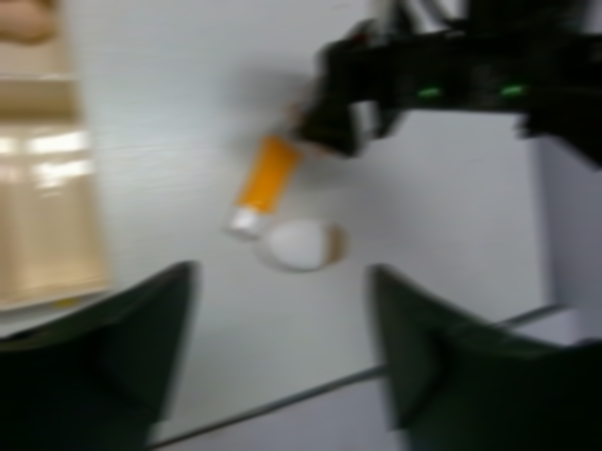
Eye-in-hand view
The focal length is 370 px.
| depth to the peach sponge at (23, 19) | 305mm |
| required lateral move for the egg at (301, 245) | right |
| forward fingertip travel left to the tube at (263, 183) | 215mm |
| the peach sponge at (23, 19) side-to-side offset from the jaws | left by 222mm |
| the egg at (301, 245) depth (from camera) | 420mm |
